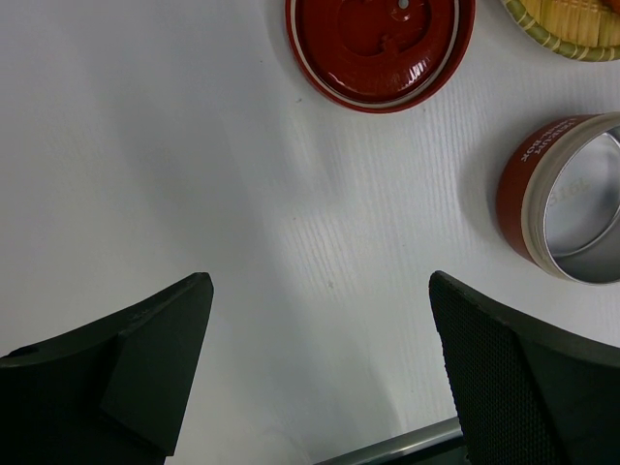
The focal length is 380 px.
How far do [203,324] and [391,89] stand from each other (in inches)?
7.50

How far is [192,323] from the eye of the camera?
128 millimetres

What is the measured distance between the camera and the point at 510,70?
0.857 feet

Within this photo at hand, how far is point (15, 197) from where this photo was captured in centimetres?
24.6

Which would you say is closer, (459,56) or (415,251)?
(459,56)

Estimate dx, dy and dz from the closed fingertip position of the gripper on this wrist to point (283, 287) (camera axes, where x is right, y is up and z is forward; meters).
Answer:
(-0.025, -0.022, 0.138)

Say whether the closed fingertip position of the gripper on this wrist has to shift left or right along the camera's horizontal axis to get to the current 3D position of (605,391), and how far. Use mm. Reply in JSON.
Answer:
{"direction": "right", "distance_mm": 43}

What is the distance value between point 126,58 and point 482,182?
0.257m

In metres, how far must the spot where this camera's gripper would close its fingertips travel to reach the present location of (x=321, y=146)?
0.137

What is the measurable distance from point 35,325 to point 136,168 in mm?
141

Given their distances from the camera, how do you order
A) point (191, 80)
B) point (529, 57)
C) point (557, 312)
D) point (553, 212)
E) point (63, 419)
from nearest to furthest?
point (63, 419) < point (191, 80) < point (529, 57) < point (553, 212) < point (557, 312)

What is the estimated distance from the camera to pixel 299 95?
250mm

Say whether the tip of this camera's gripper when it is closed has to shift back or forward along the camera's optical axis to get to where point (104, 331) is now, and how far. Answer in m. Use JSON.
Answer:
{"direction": "back", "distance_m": 0.061}

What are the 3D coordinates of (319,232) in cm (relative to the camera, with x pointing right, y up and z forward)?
(0.3, 0.0, 27.8)

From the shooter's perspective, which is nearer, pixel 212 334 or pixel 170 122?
pixel 170 122

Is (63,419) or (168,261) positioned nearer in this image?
(63,419)

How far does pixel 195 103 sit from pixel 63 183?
0.337 feet

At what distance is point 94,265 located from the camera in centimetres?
26.6

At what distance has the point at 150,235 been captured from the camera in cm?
26.4

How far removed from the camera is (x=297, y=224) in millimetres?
275

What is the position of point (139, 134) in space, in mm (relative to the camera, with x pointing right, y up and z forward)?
(-115, 64, 245)

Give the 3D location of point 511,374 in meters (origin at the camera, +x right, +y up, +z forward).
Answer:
(0.044, -0.032, 0.085)

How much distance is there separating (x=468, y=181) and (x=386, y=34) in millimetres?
119

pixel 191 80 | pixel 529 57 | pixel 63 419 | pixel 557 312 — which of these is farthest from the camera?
pixel 557 312

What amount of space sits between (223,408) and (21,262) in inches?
7.32

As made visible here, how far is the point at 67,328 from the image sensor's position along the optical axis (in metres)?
0.276

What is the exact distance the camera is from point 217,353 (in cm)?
29.6
